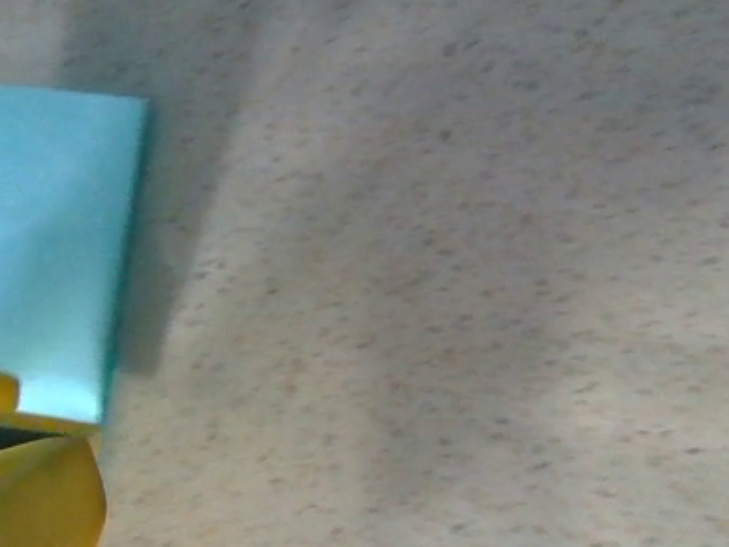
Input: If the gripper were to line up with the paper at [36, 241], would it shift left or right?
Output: Left, as far as I can tell.
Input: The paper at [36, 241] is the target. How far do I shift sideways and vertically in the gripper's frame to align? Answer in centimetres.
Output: It's 17.3 centimetres to the left and 7.5 centimetres down in the gripper's frame.
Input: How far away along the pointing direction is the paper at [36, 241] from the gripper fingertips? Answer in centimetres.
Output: Roughly 19.5 centimetres ahead of the tips.
